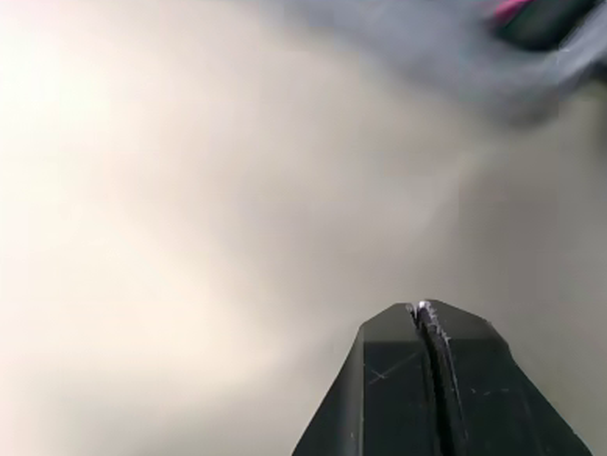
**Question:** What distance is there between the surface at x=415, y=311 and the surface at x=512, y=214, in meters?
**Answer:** Roughly 0.026 meters

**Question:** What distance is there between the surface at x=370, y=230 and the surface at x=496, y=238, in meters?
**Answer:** Roughly 0.022 meters

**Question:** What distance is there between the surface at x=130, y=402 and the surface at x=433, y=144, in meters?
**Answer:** Roughly 0.069 meters

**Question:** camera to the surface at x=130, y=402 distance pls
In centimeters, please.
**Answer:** Roughly 9.8 centimeters

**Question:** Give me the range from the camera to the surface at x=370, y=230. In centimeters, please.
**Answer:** Roughly 10.8 centimeters

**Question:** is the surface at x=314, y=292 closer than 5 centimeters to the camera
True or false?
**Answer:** False

